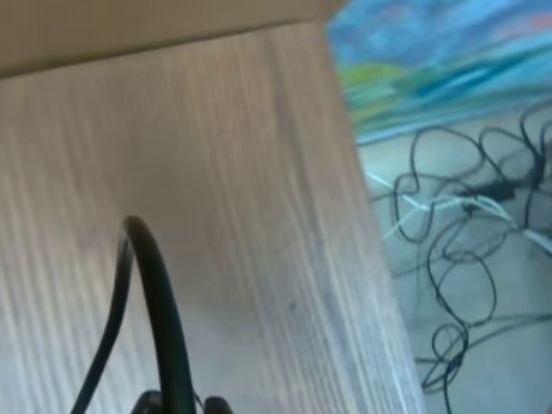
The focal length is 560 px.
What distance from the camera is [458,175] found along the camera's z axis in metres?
1.615

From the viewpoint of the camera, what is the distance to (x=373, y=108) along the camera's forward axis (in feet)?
3.417

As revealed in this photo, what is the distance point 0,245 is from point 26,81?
0.115 metres

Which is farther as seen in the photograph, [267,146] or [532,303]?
[532,303]

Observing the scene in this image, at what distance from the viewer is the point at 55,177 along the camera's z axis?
1.191 ft

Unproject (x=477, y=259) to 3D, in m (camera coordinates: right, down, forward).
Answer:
(0.544, 0.144, 1.608)

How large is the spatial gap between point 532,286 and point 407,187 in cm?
45.2

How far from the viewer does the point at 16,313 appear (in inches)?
13.51

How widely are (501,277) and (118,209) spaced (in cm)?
144.9

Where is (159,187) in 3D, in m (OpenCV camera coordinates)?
(-0.082, -0.014, 0.383)

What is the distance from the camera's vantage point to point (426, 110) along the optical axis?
49.25 inches

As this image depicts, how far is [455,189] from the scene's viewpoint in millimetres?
1607

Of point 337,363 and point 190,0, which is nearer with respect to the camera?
point 190,0

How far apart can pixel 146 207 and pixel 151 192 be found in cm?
1.1

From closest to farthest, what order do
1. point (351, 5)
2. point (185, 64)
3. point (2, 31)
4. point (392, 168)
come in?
point (2, 31)
point (185, 64)
point (351, 5)
point (392, 168)

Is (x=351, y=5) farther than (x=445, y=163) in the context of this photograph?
No

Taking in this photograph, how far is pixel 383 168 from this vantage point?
1551 mm

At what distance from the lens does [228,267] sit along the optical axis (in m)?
0.389

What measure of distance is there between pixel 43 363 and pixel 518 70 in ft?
3.217

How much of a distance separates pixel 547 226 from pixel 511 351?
0.366m

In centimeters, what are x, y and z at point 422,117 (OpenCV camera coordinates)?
(33.8, -21.1, 137.1)

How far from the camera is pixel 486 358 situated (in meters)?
1.582

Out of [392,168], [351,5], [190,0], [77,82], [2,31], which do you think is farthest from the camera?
[392,168]
